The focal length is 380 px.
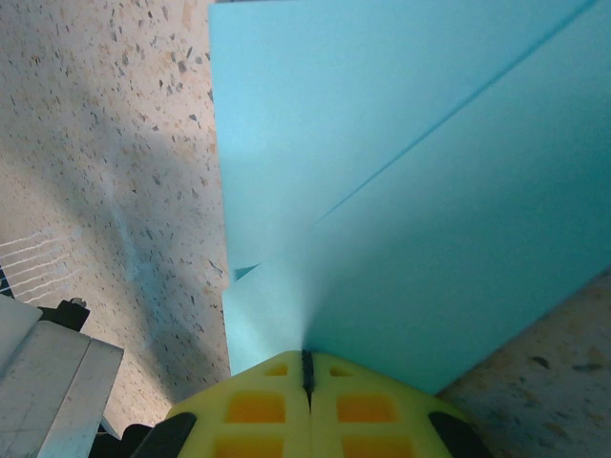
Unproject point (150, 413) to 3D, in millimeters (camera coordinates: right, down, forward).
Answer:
(-98, 113, 231)

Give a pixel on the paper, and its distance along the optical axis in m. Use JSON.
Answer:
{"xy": [420, 191], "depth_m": 0.059}

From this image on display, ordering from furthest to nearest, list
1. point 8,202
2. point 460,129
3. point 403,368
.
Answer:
point 8,202 > point 403,368 > point 460,129

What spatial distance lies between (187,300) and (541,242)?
11.3 cm

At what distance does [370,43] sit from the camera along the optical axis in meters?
0.056

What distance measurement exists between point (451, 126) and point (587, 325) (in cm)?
3.2

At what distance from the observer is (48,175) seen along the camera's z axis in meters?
0.202

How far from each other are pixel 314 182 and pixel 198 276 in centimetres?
6.5

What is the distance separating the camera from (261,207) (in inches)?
3.42

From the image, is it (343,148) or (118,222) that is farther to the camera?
(118,222)

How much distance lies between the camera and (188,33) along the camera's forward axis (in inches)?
3.26

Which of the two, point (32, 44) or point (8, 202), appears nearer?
point (32, 44)

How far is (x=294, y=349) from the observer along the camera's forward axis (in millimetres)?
95

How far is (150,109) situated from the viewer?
0.105m

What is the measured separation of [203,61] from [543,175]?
2.79 inches

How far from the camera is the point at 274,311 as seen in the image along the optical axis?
9.5cm

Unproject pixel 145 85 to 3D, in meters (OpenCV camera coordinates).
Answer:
(-0.045, -0.041, 0.102)

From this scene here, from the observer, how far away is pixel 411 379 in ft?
0.237
